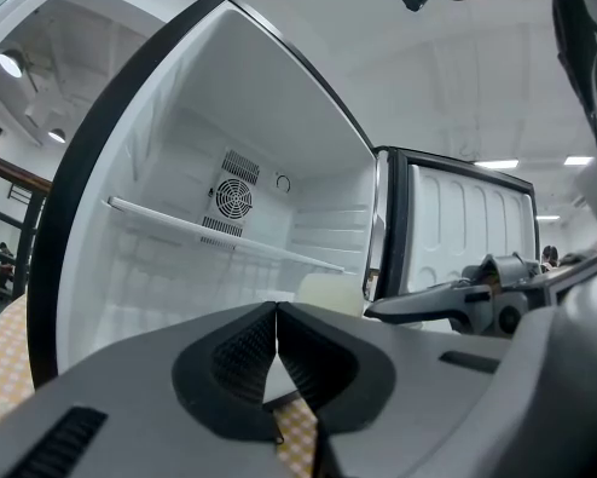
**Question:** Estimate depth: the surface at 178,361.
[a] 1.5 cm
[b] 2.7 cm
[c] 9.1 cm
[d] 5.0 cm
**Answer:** d

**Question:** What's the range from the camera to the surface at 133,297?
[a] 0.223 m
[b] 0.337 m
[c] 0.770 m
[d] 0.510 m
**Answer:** a

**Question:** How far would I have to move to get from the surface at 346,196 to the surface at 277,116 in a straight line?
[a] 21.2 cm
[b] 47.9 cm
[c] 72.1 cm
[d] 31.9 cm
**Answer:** a

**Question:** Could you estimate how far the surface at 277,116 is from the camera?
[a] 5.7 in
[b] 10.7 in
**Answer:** b

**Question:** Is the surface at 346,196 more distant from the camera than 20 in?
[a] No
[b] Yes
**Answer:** a

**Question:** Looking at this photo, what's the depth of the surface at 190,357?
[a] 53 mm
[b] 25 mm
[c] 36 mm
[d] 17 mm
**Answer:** a

